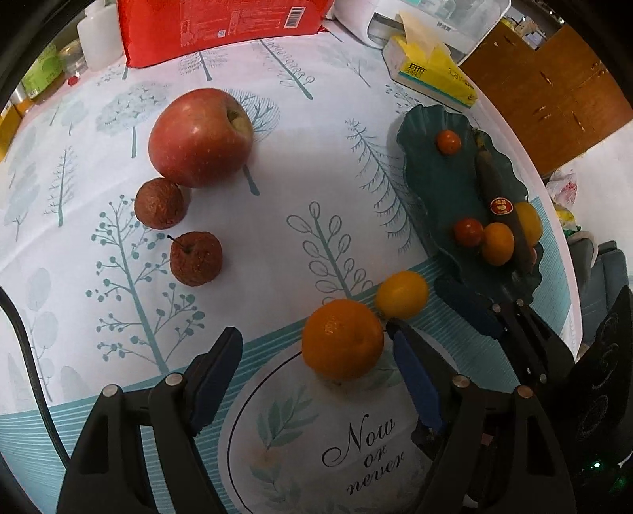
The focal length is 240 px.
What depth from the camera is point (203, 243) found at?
4.63 inches

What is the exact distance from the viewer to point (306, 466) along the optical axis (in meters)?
0.12

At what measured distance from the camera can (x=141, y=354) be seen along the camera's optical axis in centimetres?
11.4

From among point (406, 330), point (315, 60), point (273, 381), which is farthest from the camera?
point (315, 60)

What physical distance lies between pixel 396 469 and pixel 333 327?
14.2 centimetres

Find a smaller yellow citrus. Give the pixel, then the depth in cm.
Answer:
(402, 295), 13.8 cm

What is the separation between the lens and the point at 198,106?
96mm

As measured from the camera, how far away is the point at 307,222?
16.2 cm

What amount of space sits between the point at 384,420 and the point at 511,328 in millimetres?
107

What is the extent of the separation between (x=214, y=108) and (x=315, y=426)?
196mm

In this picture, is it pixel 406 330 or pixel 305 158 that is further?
pixel 305 158

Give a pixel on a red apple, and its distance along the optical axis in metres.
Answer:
(201, 137), 0.101 metres

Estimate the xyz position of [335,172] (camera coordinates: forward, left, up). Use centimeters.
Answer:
(17.8, -1.6, 7.4)

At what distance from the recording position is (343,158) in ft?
0.60

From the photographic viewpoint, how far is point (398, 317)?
14.1cm

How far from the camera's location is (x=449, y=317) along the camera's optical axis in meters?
0.18

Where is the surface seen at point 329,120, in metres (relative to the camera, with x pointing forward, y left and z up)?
(0.192, -0.013, 0.134)

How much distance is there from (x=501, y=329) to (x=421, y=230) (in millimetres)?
102

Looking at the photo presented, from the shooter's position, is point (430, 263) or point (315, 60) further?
point (315, 60)
